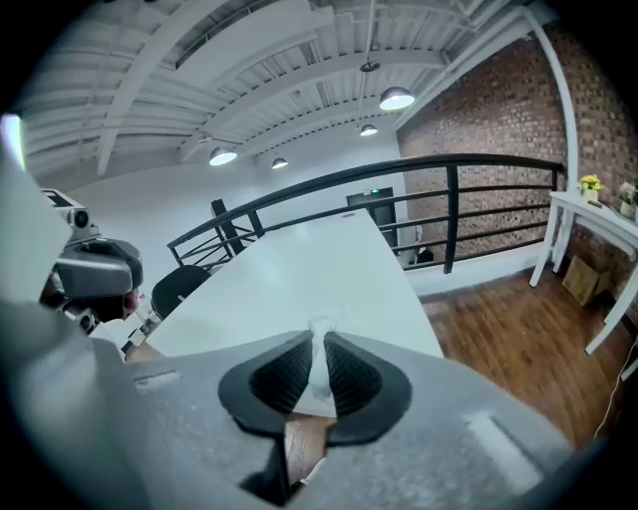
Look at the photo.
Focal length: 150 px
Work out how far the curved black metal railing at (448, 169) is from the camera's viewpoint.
67.5 centimeters
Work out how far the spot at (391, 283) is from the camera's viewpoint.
23.7 centimeters
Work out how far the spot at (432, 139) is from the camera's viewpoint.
255.1 centimeters
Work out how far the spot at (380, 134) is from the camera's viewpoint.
439.1 centimeters
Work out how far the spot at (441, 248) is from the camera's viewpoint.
354.6 centimeters
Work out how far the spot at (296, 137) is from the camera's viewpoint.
472.0 centimeters
